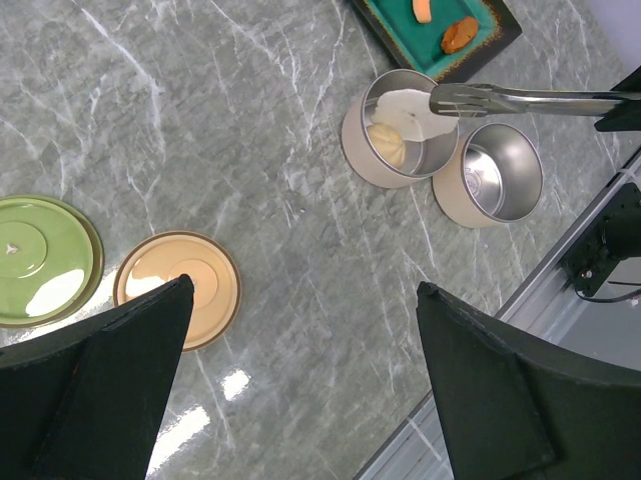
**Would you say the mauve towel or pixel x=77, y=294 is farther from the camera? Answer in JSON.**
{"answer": null}

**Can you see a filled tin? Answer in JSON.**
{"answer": true}

